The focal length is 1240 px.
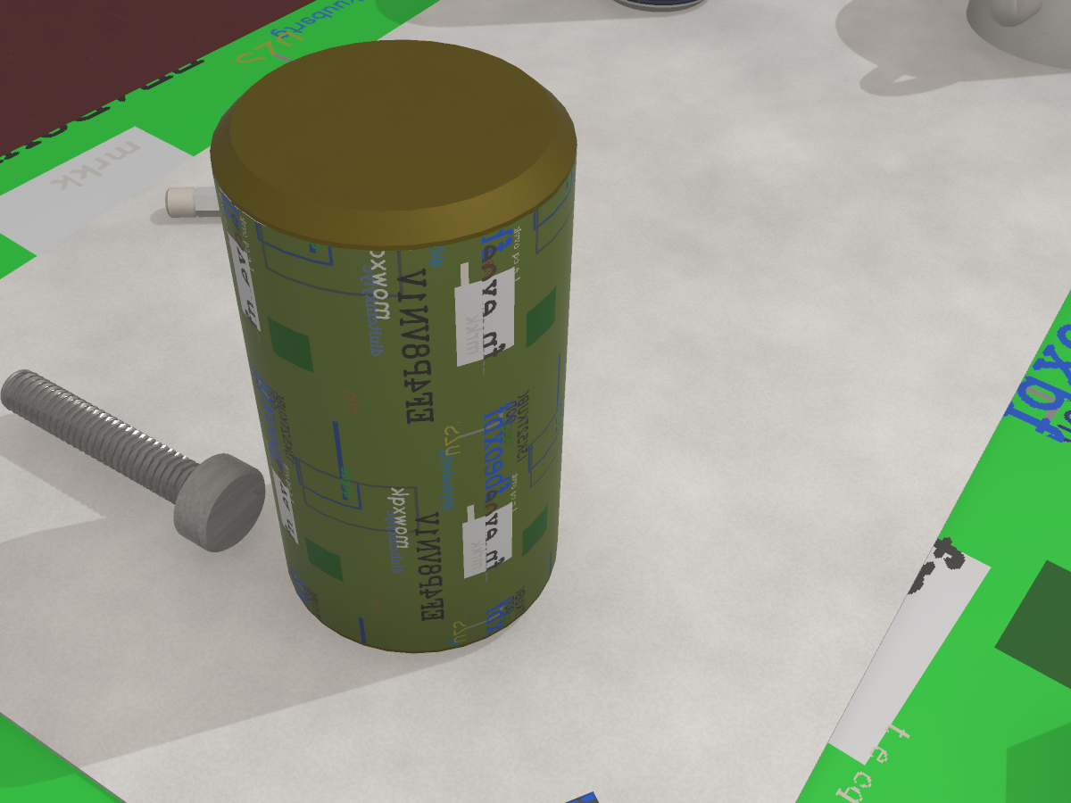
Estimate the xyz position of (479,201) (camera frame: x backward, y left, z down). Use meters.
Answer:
(-0.205, 0.009, -0.033)

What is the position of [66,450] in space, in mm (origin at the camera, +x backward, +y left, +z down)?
(-329, 125, 13)

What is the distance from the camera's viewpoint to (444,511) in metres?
0.248

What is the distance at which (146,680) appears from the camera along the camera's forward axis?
278mm

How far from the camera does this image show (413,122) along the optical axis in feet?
0.724

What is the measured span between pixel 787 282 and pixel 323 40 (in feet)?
0.737

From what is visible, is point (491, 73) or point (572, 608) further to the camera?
point (572, 608)

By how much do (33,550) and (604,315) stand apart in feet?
0.564

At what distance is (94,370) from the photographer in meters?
0.351

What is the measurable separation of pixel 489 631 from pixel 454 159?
0.117m

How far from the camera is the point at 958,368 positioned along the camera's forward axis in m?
0.359

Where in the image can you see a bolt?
(196, 490)

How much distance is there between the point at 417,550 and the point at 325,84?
3.70 inches

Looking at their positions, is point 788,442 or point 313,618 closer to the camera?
point 313,618

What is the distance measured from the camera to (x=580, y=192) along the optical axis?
0.420 m

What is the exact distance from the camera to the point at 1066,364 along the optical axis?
364 mm

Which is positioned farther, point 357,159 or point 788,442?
point 788,442

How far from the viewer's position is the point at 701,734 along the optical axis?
0.888 feet
